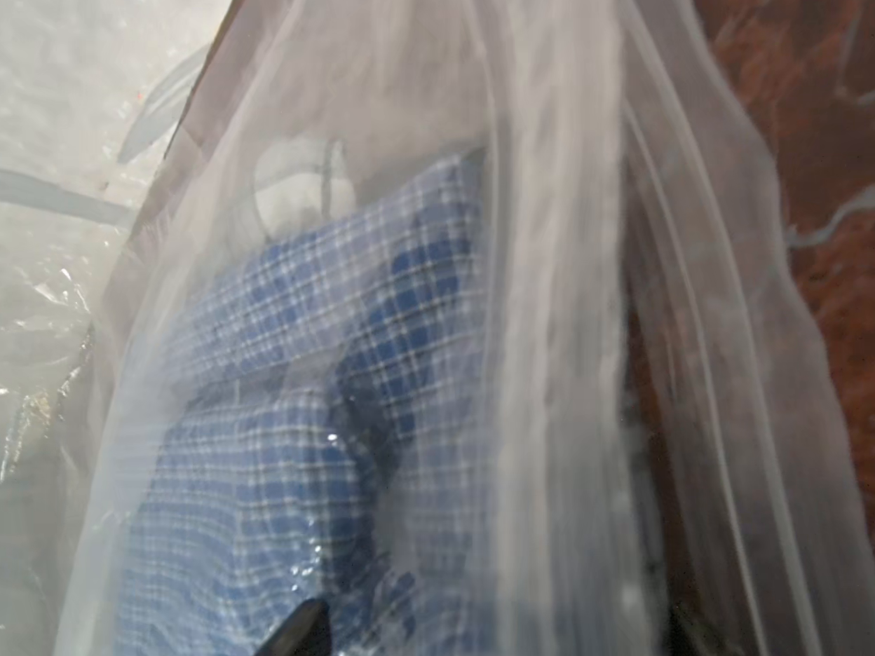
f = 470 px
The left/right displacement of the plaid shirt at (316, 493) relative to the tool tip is 3.9 centimetres to the left.
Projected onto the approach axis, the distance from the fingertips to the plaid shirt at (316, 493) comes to 1.5 centimetres.
